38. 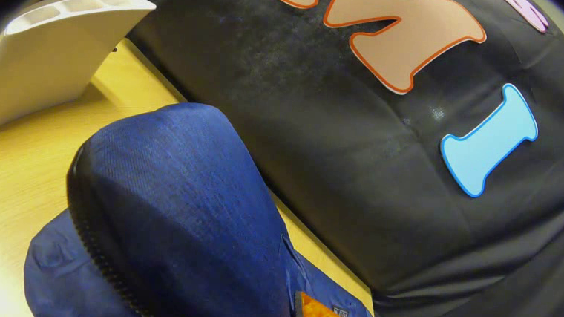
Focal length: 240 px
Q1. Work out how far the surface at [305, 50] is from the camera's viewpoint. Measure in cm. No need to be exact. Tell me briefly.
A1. Depth: 38 cm.

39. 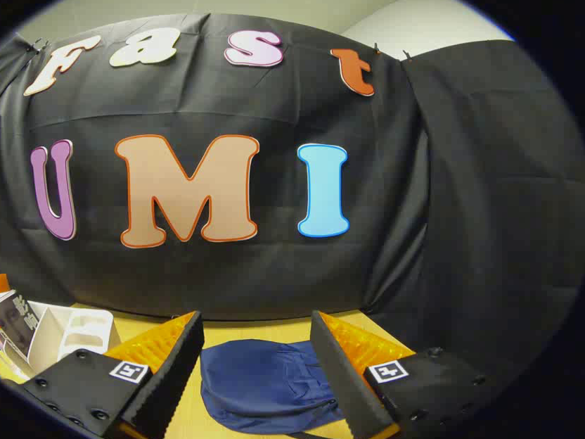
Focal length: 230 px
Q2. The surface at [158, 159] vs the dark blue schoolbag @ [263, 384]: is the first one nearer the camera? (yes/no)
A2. No.

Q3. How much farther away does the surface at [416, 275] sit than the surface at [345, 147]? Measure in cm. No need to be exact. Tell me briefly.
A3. I'd say 19 cm.

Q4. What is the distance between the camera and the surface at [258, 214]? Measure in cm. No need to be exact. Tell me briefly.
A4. Approximately 57 cm.

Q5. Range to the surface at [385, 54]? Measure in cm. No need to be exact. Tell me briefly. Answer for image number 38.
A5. 35 cm or so.

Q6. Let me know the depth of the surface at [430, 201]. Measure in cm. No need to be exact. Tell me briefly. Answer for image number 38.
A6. I'd say 40 cm.

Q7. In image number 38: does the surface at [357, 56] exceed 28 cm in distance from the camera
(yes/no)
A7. Yes.

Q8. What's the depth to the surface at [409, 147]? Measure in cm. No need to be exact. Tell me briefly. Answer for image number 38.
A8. Looks like 39 cm.

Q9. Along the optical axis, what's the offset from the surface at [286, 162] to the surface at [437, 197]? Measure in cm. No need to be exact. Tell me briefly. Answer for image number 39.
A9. Roughly 22 cm.

